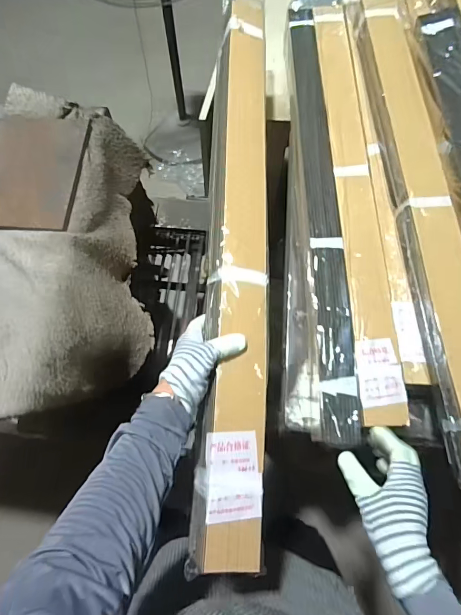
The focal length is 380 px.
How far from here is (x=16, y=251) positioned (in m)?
0.531

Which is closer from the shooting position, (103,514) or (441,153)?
(103,514)

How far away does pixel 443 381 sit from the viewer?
2.041 ft

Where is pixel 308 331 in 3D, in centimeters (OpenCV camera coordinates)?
(14.5, 4.7, 75.1)

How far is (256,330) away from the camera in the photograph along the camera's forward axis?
0.549m

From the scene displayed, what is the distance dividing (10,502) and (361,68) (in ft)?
7.023

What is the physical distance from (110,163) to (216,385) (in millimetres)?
406

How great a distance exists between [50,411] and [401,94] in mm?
1834

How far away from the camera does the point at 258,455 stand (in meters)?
0.501

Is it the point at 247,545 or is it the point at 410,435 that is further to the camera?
the point at 410,435

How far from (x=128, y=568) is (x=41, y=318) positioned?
12.66 inches

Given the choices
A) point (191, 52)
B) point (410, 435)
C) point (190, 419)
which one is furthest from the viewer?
point (191, 52)

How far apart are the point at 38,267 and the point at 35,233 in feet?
0.186

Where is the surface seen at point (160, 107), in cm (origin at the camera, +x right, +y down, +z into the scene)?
(-32.4, -90.8, 171.0)

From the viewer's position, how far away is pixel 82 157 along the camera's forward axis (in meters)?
0.579

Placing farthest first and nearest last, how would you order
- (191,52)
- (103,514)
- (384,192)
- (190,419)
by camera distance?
(191,52) > (384,192) > (190,419) > (103,514)

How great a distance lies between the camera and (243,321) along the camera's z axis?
54.4 cm

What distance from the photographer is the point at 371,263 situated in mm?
733

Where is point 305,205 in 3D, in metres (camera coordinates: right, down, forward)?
(0.142, -0.198, 0.762)

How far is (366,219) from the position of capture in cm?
76.8

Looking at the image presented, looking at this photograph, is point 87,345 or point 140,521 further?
point 87,345

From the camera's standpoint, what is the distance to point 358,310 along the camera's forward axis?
0.695 metres

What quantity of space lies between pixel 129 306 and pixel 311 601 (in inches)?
22.21
